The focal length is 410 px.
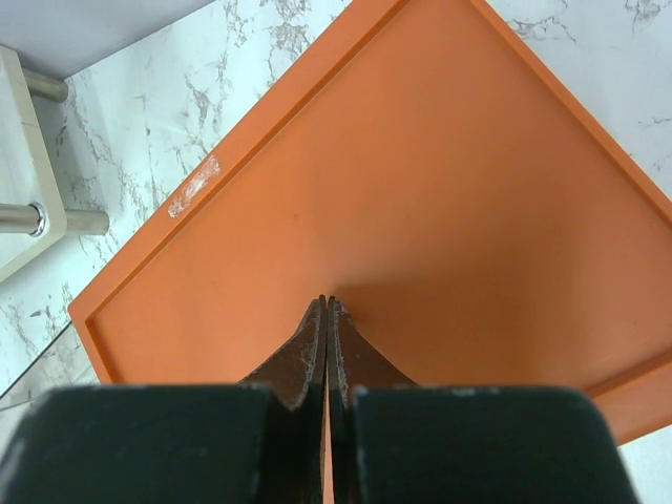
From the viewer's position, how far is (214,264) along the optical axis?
0.585 feet

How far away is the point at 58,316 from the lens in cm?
45.8

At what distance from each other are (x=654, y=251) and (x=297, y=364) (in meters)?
0.11

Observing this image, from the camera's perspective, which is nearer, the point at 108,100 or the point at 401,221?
the point at 401,221

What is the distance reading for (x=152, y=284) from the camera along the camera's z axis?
0.634ft

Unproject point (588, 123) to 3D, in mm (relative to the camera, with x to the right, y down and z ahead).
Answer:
(76, -39, 121)

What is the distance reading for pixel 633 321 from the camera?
12.0 cm

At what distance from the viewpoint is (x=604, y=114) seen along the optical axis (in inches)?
9.59

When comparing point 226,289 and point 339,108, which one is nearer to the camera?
point 339,108

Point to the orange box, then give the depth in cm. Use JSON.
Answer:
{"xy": [420, 200], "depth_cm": 14.3}

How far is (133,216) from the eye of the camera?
404 millimetres

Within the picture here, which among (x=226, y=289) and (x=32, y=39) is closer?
(x=226, y=289)

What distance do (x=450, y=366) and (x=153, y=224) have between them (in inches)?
5.54

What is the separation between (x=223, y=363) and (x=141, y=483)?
0.510ft

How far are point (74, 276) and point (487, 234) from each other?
0.46m

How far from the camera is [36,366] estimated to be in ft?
1.57

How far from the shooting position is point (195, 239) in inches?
7.16

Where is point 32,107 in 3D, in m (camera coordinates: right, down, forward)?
(-0.290, -0.140, 0.390)
